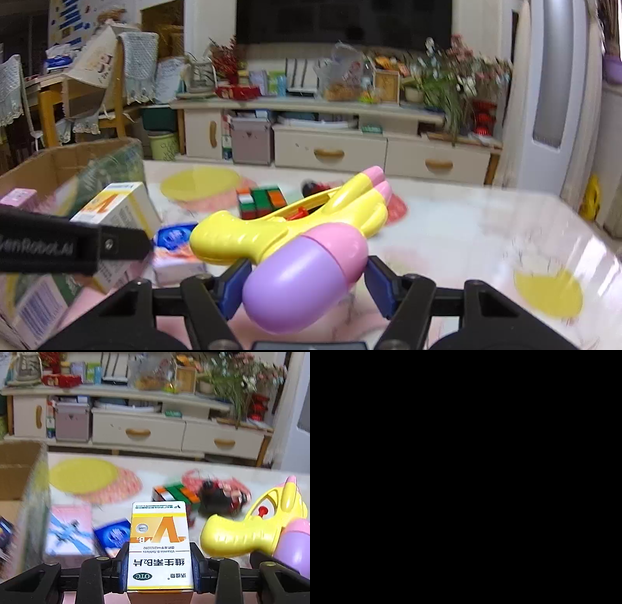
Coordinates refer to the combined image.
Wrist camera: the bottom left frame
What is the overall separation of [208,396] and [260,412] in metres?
0.437

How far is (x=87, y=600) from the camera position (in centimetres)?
6.8

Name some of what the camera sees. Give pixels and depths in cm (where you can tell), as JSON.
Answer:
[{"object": "pink carton", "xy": [69, 534]}, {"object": "doll", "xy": [222, 496], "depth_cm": 38.0}, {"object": "blue tissue pack", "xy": [113, 537]}]

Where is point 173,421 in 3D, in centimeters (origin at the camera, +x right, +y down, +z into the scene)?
(10.3, -32.4, 134.3)

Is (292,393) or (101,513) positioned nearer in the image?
(101,513)

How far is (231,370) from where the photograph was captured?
1.401 m

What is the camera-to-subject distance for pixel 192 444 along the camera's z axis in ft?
4.684

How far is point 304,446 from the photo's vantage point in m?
1.326

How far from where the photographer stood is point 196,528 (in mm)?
358

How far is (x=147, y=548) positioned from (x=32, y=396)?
137.3 cm

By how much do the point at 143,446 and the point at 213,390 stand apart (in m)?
0.576

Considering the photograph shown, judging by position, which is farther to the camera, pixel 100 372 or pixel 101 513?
pixel 100 372

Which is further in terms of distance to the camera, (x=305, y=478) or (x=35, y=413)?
(x=35, y=413)

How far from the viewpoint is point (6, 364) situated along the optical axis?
1212 millimetres

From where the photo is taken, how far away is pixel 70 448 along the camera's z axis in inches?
55.67

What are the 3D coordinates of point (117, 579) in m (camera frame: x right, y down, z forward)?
(-0.017, 0.044, 0.098)

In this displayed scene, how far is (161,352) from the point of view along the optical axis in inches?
47.77

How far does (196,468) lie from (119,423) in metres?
0.891
